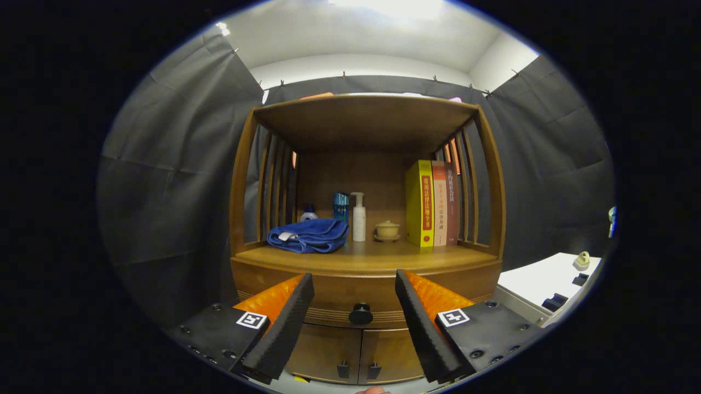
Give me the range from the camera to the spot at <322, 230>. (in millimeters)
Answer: It's roughly 430 mm from the lens.
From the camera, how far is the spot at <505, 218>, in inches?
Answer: It's roughly 10.7 in from the lens.
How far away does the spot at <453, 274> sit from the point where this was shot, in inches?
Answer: Roughly 10.3 in.
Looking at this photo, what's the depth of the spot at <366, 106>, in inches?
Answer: 15.9 in from the camera.
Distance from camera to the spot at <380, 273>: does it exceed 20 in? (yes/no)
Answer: no
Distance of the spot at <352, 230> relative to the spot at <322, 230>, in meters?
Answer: Just about 0.227 m.
